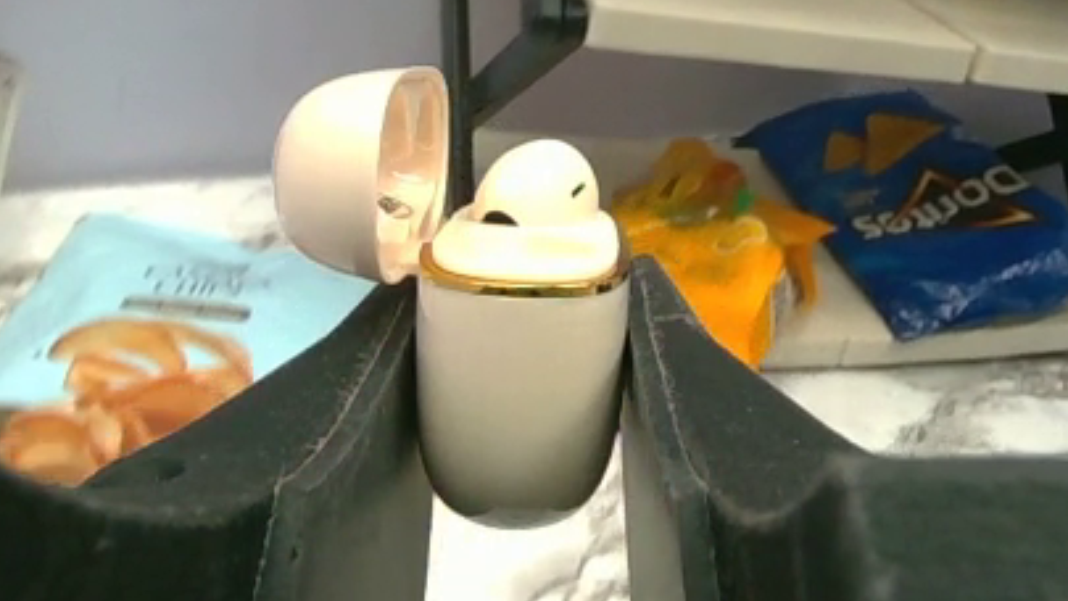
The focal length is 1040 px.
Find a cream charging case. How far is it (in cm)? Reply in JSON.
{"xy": [520, 301], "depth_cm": 10.0}
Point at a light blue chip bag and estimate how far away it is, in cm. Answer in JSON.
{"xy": [151, 322], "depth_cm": 49.4}
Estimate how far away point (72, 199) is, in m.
0.640
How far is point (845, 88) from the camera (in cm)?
95.4
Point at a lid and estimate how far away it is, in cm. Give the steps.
Pixel: (362, 143)
Endpoints: (361, 75), (361, 275)
Size in pixels = 275 - 75 = 200 px
Actual size ~ 2.2 cm
Distance = focal length * actual size / size in pixels = 1040 * 2.2 / 200 = 11.4 cm
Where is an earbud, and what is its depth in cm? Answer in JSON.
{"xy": [544, 183], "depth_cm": 11.6}
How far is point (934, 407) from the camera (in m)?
0.665
